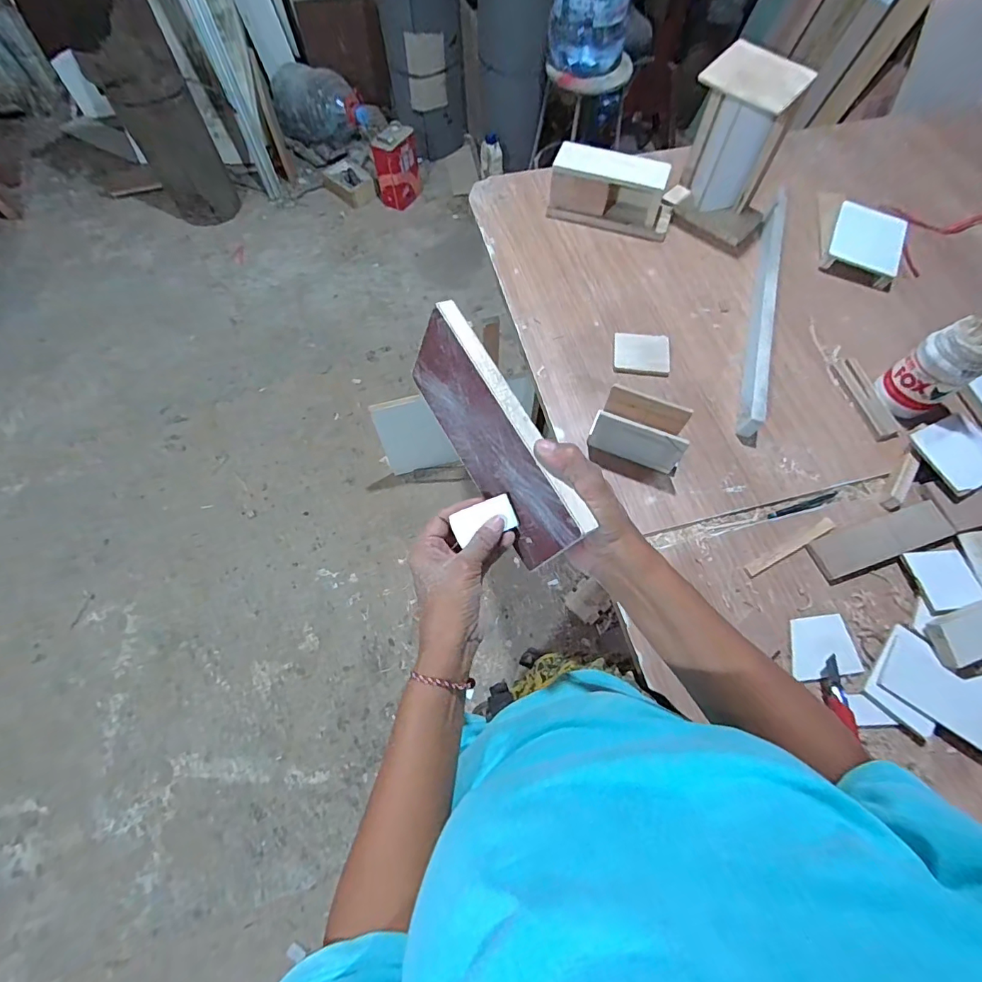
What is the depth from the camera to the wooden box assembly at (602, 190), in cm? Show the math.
Edges: (549, 186), (670, 212)
Actual span parallel to the image plane ≈ 22.1 cm
Apparent span = √((670 - 549)² + (212 - 186)²) = 124 px
Focal length ≈ 470 px
Distance from the camera = focal length × actual span / apparent span = 470 × 22.1 / 124 = 83.8 cm
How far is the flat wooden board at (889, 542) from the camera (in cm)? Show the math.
Edges: (815, 565), (944, 517)
Actual span parallel to the image plane ≈ 17.7 cm
Apparent span = √((944 - 815)² + (565 - 517)²) = 138 px
Distance from the camera = focal length × actual span / apparent span = 470 × 17.7 / 138 = 60.3 cm
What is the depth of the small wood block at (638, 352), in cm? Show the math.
Edges: (612, 355), (670, 355)
Actual span parallel to the image plane ≈ 9.0 cm
Apparent span = 670 - 612 = 58 px
Distance from the camera = focal length × actual span / apparent span = 470 × 9.0 / 58 = 72.9 cm
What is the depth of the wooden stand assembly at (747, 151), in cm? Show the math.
Edges: (766, 51), (696, 234)
Actual span parallel to the image plane ≈ 32.5 cm
Apparent span = √((766 - 696)² + (234 - 51)²) = 196 px
Distance from the camera = focal length × actual span / apparent span = 470 × 32.5 / 196 = 77.9 cm
